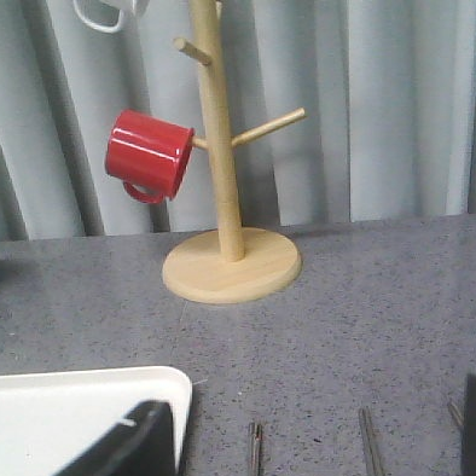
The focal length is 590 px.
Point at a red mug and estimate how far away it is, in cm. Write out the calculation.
Pixel: (149, 150)
Edge pixels: (107, 147), (184, 170)
Apparent size = √((184 − 107)² + (170 − 147)²) = 80 px
Real size ≈ 7.1 cm
Depth = focal length × real size ÷ apparent size = 590 × 7.1 ÷ 80 = 52.4 cm
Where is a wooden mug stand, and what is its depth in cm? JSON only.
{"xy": [232, 265], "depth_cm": 62.9}
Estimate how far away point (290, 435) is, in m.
0.43
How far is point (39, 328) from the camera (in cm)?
56.4
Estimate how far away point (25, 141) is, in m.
0.67
